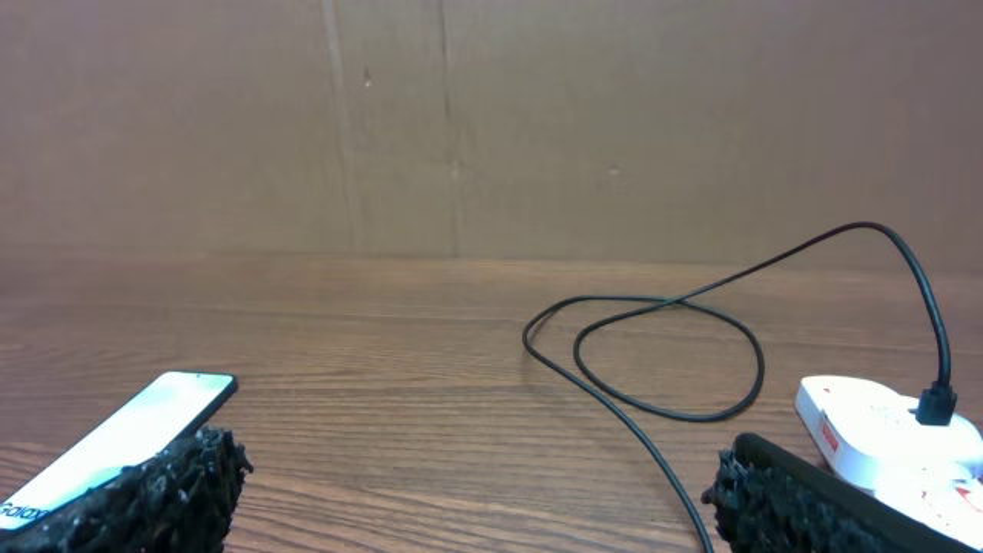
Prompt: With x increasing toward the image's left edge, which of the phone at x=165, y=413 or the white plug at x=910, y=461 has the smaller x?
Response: the white plug

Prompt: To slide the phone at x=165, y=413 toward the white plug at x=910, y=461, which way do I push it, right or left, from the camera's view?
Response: right

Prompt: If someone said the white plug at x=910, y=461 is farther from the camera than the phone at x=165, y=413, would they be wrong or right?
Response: wrong

